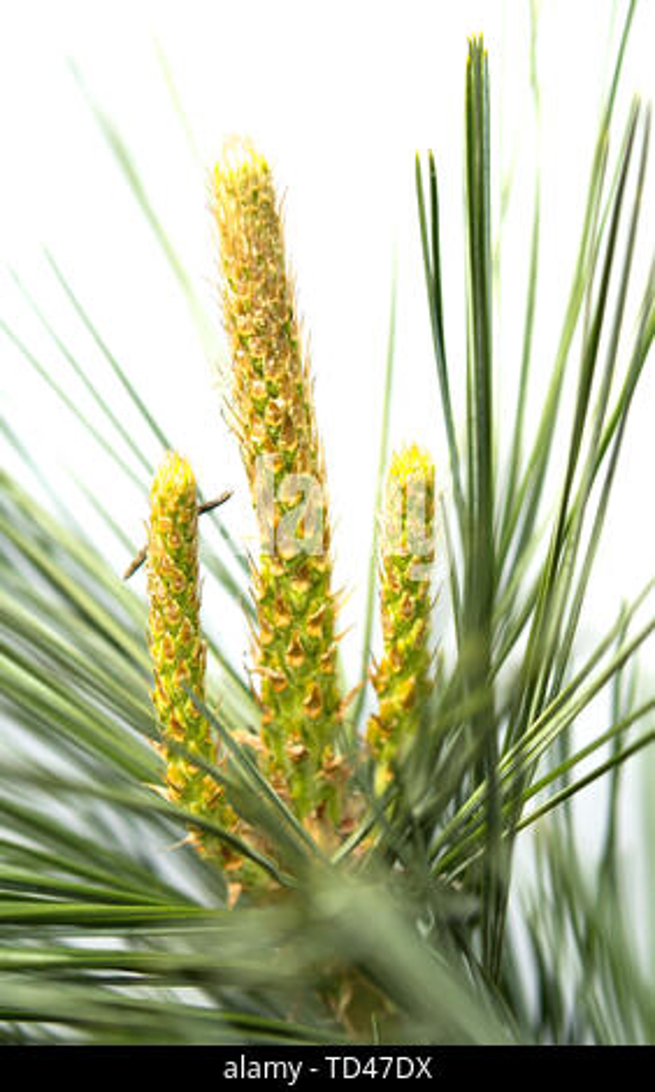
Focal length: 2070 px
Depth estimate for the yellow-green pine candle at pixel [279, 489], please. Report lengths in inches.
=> 12.5 inches or so.
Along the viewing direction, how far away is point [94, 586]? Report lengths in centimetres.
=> Roughly 38.2 centimetres from the viewpoint.
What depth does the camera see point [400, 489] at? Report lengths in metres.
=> Around 0.320 metres.
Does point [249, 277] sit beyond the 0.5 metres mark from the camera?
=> no
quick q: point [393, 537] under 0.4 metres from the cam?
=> yes
